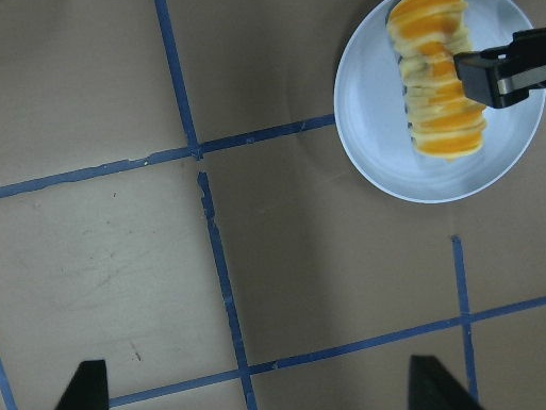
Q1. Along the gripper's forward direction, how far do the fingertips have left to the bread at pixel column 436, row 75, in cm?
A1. The bread at pixel column 436, row 75: 28.0 centimeters.

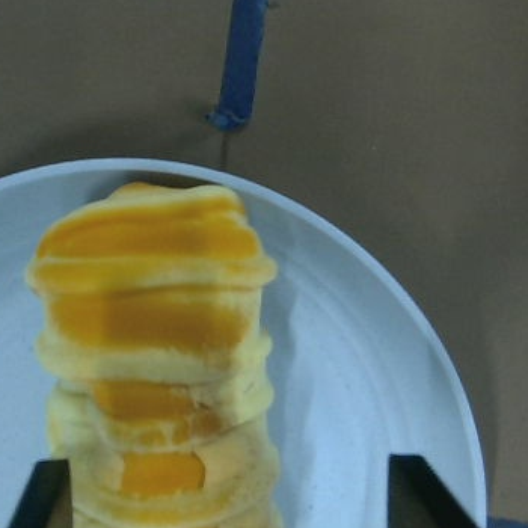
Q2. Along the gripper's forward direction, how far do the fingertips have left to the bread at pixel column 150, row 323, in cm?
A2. The bread at pixel column 150, row 323: 1.7 centimeters.

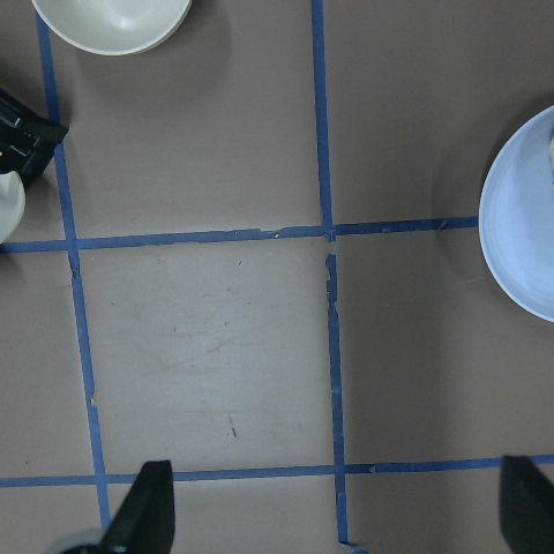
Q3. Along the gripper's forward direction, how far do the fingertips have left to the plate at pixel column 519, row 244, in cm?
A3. The plate at pixel column 519, row 244: 33.9 centimeters.

